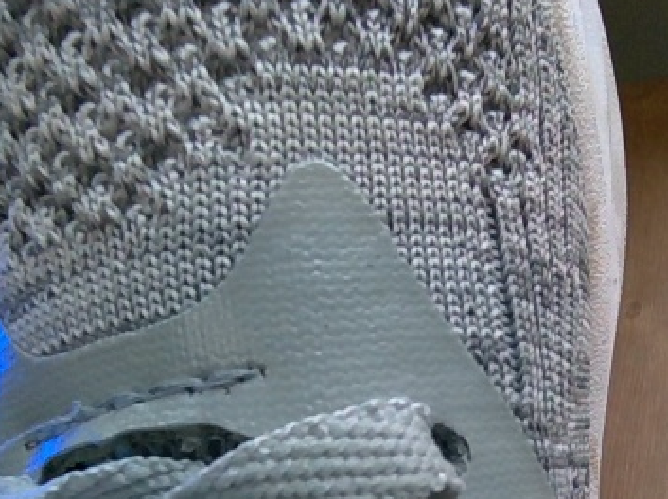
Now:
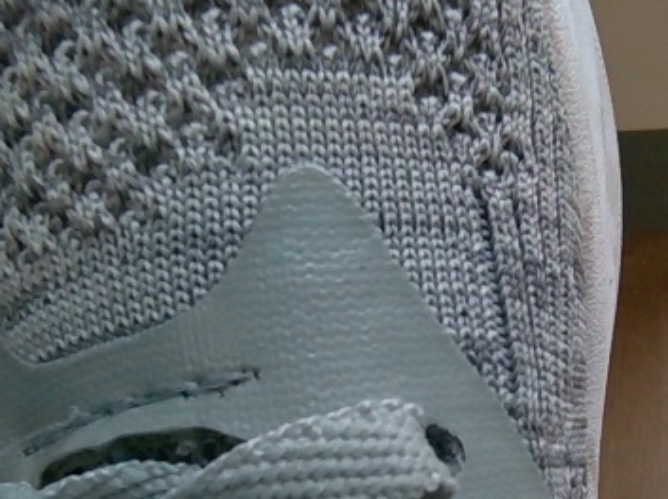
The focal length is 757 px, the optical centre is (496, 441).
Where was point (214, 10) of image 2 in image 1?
moved
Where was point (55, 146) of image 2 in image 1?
moved
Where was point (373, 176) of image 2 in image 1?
moved
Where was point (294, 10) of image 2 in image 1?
moved
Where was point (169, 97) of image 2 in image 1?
moved
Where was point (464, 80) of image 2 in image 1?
moved
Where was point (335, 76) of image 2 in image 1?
moved
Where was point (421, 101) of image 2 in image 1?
moved
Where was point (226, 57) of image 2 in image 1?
moved
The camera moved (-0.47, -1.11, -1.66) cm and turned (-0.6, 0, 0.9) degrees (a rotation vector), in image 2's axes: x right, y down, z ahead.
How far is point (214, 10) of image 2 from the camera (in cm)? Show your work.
In image 1: it moved, so can't triangulate
Depth ≈ 7.3 cm
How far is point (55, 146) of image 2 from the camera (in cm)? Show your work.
In image 1: it moved, so can't triangulate
Depth ≈ 7.7 cm
